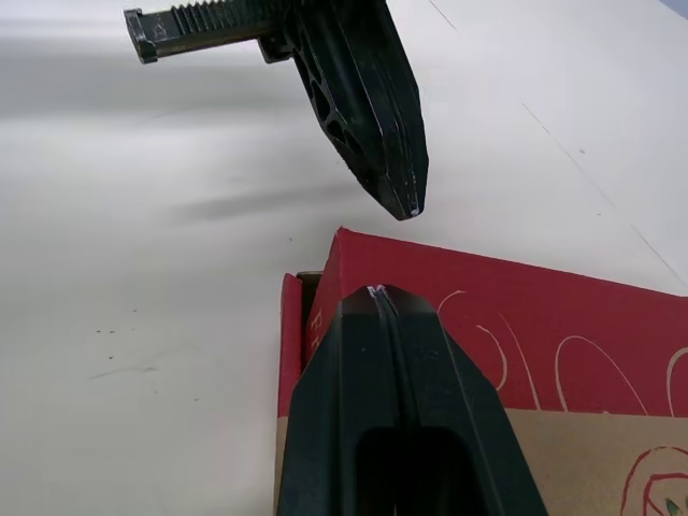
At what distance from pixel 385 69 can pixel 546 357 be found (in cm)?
9.8

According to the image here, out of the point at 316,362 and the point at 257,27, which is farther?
the point at 257,27

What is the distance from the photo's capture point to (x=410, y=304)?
80 millimetres

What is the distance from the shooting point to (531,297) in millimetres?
136

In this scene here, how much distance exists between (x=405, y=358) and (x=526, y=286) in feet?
0.286

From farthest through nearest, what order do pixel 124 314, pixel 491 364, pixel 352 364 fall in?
pixel 124 314 → pixel 491 364 → pixel 352 364

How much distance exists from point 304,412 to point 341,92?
9.5cm

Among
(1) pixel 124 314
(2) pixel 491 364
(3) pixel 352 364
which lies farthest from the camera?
(1) pixel 124 314

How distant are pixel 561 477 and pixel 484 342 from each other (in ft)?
0.123

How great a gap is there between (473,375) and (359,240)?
0.062 m

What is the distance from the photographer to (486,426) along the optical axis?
2.35 inches

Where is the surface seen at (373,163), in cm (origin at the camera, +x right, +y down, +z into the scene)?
(0.8, -2.9, 12.7)

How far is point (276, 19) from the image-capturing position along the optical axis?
0.483ft

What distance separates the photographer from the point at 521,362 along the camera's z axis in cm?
12.0

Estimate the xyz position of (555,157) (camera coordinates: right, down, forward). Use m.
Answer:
(0.170, -0.082, 0.339)

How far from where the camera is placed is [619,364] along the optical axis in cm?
13.0

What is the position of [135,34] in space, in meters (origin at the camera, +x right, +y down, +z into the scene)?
(-0.073, -0.078, 0.145)

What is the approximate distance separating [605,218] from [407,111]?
0.255 m

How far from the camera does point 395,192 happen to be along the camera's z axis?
0.424 feet

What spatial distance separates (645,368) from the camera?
133 mm

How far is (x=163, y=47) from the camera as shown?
0.485 ft

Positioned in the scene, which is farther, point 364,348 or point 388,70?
point 388,70

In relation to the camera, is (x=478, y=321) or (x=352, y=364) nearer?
(x=352, y=364)
